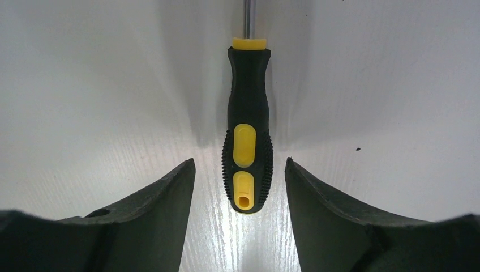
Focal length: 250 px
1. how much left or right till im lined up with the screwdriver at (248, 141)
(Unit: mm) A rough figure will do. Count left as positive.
-5
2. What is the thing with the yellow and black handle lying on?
A plain white surface
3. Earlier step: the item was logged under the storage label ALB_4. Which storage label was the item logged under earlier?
The item was logged under the storage label ALB_4.
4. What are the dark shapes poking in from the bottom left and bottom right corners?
The gripper's fingers
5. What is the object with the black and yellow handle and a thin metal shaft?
A screwdriver
